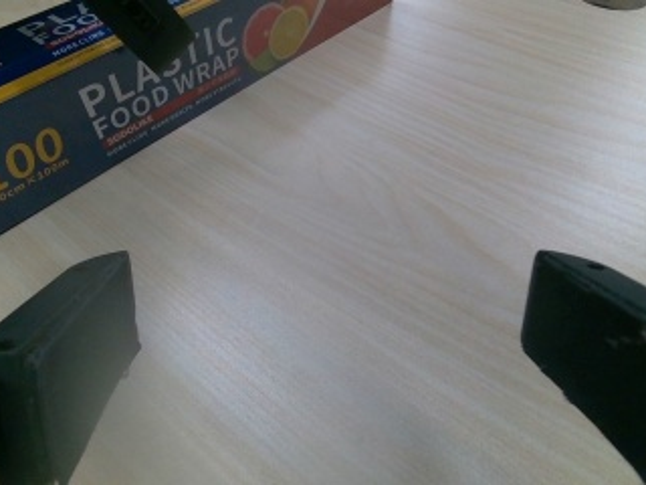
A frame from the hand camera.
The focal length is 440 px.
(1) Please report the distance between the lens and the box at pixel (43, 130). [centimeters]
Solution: 16.6
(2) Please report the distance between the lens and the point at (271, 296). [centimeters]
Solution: 16.5
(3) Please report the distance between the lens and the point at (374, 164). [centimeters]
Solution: 20.9
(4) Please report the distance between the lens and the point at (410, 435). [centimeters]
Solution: 13.8
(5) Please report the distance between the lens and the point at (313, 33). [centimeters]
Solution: 26.1
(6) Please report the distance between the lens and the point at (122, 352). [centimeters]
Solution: 8.4
